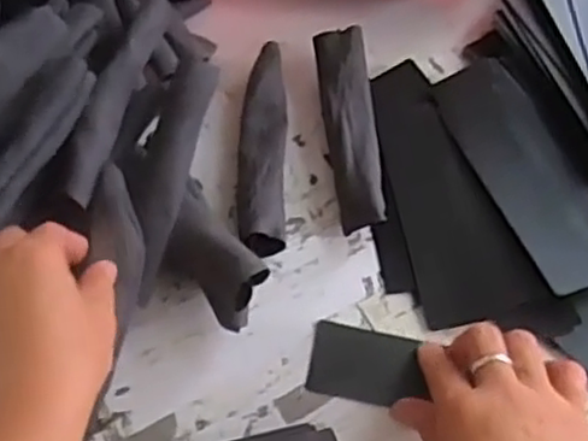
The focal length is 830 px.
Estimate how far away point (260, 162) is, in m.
0.538
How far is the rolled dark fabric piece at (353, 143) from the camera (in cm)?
55.3
